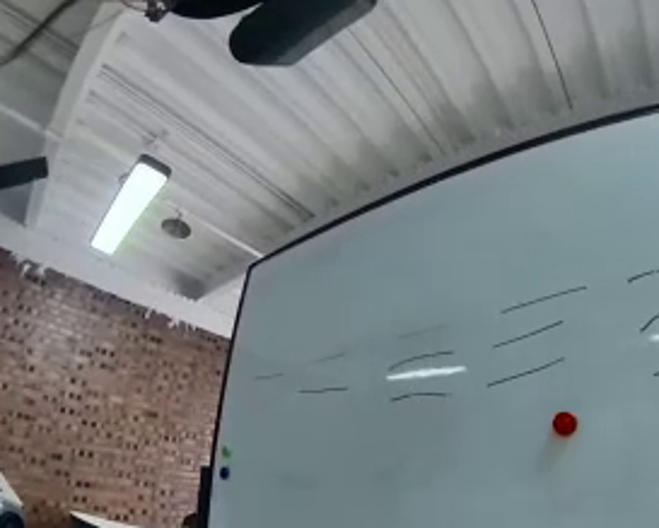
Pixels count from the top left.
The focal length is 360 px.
distance from camera to the point at 616,100?
Answer:
1.47 meters
Between the point at 418,177 and the point at 522,411, what's the distance?
Answer:
1.95 meters
Can you estimate how far the point at 327,456 is from the point at 440,150?
Answer:
1.94 meters
